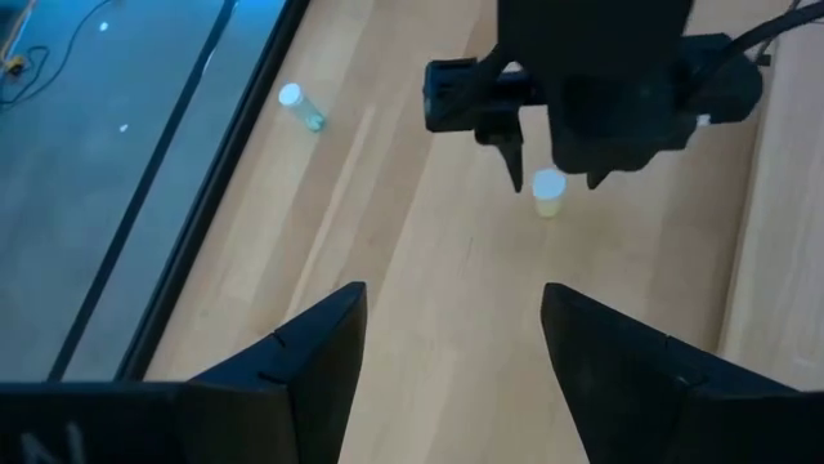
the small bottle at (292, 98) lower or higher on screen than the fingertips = higher
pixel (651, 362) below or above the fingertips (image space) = below
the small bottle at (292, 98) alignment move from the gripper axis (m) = 0.144 left; 0.042 up
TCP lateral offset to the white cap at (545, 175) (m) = 0.096 right
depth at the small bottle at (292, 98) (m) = 0.447
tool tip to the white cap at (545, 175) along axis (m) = 0.246
